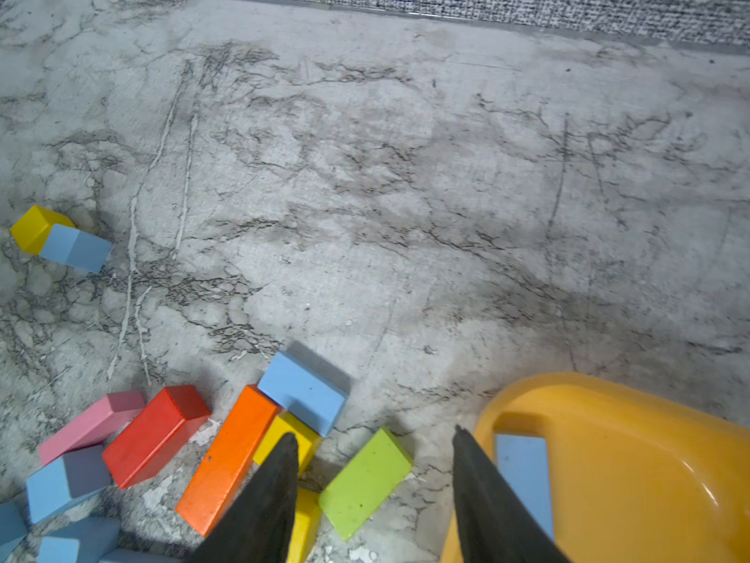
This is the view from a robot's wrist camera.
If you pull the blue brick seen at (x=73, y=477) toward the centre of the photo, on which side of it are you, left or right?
Right
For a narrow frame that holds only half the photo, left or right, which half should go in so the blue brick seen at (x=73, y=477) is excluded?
Right
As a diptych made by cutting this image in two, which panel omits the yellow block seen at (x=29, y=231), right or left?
Right
